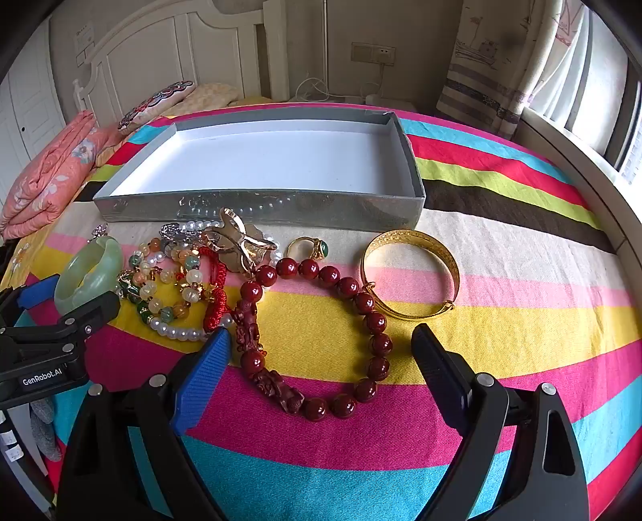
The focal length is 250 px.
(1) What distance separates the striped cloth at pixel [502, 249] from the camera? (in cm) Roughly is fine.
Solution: That's 15 centimeters.
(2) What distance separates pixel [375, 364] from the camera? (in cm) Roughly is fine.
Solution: That's 10 centimeters.
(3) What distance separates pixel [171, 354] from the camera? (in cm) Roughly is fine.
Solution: That's 11 centimeters.
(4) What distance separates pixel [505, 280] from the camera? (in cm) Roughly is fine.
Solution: That's 14 centimeters.
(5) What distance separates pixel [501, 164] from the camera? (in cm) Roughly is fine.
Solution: That's 24 centimeters.
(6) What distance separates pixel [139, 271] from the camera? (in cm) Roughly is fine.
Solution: That's 13 centimeters.
